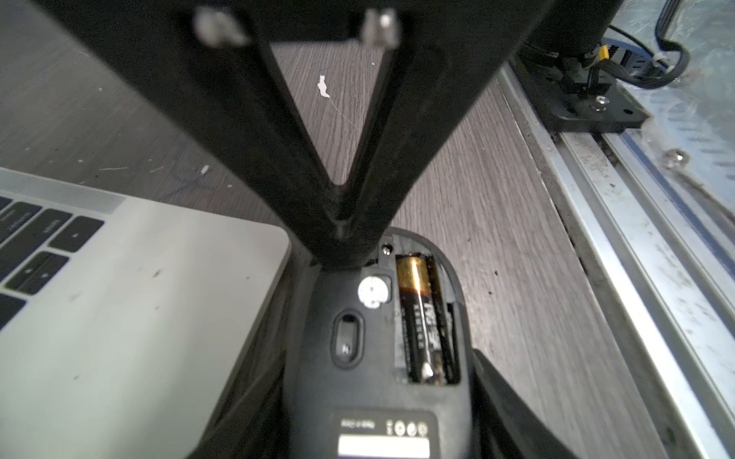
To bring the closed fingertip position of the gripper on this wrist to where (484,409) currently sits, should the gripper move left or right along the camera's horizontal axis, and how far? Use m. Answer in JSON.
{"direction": "right", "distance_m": 0.032}

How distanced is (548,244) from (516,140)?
8.1 cm

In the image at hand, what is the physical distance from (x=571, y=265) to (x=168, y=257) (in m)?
0.192

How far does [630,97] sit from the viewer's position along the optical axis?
195mm

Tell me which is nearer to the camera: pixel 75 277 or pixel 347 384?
pixel 347 384

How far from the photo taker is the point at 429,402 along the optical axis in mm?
68

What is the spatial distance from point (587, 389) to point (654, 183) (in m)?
0.135

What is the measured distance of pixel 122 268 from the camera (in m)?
0.113

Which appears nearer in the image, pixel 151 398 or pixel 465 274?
pixel 151 398

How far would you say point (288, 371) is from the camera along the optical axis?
7.3 centimetres

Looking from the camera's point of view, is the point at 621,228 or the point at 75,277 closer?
the point at 75,277

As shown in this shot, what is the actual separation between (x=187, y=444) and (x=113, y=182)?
0.461ft

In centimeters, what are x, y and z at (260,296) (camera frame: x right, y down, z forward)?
(-4.8, 3.0, 10.8)

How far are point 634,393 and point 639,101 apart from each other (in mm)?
210

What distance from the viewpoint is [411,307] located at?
0.080m

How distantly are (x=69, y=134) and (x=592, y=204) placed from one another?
1.079ft

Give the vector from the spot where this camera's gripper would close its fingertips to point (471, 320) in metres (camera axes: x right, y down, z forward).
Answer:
(0.042, -0.010, 0.015)

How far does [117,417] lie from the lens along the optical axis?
0.084m

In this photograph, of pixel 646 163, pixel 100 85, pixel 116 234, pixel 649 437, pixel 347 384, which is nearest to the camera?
pixel 347 384

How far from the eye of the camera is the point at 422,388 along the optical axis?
70mm

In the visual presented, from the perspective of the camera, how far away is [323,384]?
6.9 cm

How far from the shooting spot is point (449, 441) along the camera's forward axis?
0.065 metres

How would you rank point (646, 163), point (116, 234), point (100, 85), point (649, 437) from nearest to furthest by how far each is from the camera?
point (649, 437), point (116, 234), point (646, 163), point (100, 85)

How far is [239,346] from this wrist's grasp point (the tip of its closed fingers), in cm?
5.1

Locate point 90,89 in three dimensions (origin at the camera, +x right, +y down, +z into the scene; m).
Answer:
(-0.221, -0.096, 0.200)

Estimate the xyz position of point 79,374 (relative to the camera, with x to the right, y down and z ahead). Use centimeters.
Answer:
(-10.4, 5.1, 9.0)

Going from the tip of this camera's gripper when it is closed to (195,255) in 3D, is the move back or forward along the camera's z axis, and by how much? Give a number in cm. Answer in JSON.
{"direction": "forward", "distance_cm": 2.1}
